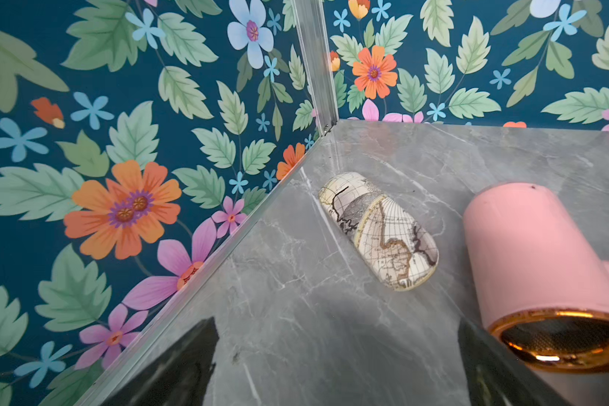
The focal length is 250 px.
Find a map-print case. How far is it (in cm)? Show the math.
Location: (378, 232)
Edges: (356, 248), (403, 209)
Apparent size = √((403 - 356)² + (248 - 209)²) = 61 px
Physical size ≈ 5.9 cm
Depth = focal length × physical size / apparent size = 250 × 5.9 / 61 = 24.2 cm
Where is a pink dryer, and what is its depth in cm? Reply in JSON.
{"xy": [536, 260], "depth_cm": 15.4}
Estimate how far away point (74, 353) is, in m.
0.241
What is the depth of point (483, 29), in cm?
37.1
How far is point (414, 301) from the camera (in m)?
0.217
